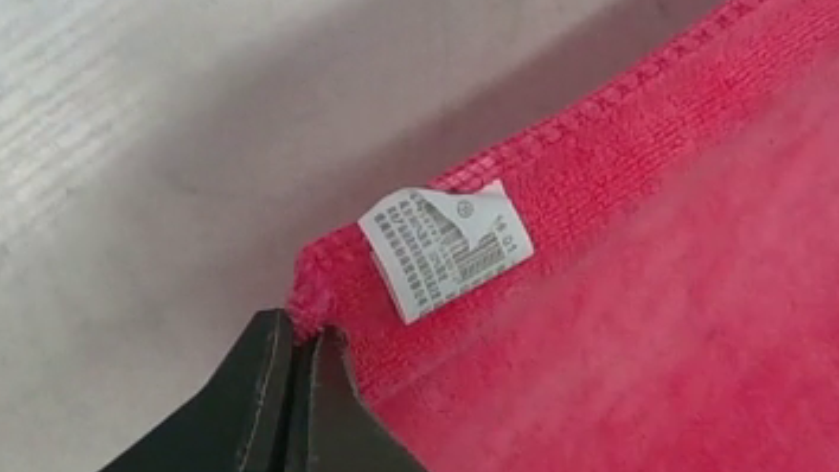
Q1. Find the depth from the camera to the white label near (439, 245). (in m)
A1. 0.152 meters

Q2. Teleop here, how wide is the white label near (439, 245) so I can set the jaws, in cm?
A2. 1.8 centimeters

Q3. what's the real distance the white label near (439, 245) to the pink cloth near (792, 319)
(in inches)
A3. 5.2 inches

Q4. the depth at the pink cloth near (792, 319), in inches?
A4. 9.3 inches

